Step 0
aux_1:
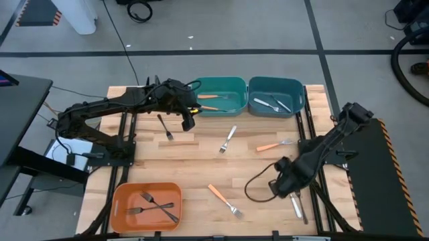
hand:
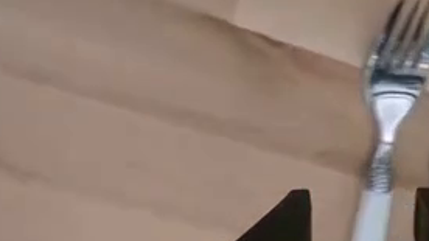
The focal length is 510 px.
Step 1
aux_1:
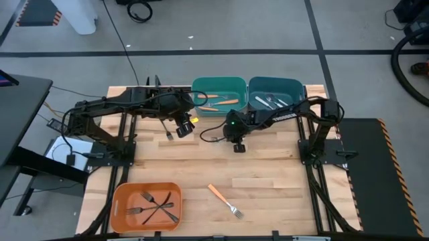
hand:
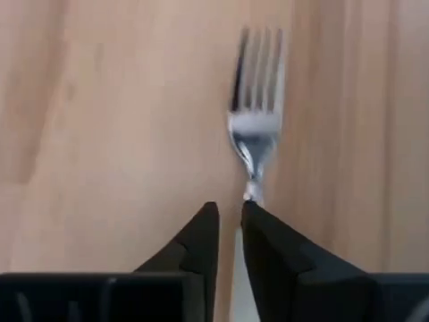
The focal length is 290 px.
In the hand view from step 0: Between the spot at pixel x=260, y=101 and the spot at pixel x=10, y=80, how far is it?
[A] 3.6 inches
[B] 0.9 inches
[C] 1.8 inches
[A] 3.6 inches
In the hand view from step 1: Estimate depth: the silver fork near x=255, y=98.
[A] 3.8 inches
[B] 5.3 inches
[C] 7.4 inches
[B] 5.3 inches
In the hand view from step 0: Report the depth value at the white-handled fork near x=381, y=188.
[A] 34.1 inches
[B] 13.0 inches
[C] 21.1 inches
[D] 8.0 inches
[D] 8.0 inches
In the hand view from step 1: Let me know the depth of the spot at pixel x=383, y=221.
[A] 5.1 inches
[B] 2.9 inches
[A] 5.1 inches
